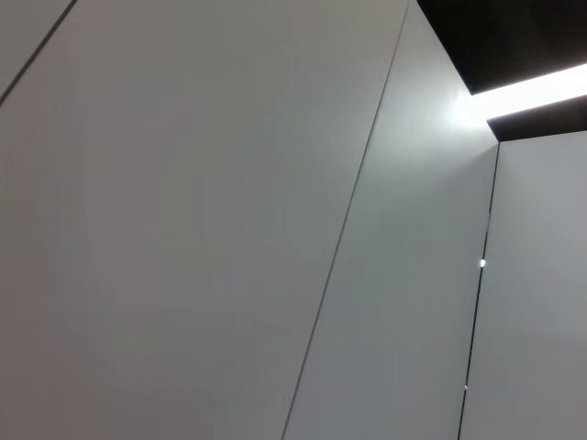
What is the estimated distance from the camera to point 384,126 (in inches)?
31.66

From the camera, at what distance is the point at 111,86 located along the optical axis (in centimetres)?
47.0

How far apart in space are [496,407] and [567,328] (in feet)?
0.55

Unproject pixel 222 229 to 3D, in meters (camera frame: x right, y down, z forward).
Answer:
(-0.063, 0.007, 0.544)

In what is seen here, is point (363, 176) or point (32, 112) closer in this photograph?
point (32, 112)

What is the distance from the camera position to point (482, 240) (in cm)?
105.8

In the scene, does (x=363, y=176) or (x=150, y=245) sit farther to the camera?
(x=363, y=176)

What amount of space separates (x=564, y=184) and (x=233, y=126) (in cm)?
71.9

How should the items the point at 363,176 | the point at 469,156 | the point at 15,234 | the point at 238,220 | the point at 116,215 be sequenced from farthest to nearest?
1. the point at 469,156
2. the point at 363,176
3. the point at 238,220
4. the point at 116,215
5. the point at 15,234

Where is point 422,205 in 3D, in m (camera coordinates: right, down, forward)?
(0.212, -0.026, 0.878)

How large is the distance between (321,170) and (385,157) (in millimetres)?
160

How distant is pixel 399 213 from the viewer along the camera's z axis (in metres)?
0.82

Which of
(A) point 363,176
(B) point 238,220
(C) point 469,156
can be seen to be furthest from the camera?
(C) point 469,156

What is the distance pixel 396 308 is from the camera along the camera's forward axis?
79.0cm

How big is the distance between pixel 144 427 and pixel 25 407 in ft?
0.33

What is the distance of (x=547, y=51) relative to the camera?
250.5 cm

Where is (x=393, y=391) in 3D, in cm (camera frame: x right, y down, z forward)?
(14.3, 23.1, 76.3)

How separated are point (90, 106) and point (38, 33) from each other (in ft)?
0.21

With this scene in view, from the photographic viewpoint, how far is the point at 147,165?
0.49 meters

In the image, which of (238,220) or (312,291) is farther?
(312,291)

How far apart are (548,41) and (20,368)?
2.59 metres

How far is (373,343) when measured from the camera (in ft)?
2.41

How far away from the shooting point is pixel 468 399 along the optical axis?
0.94 m
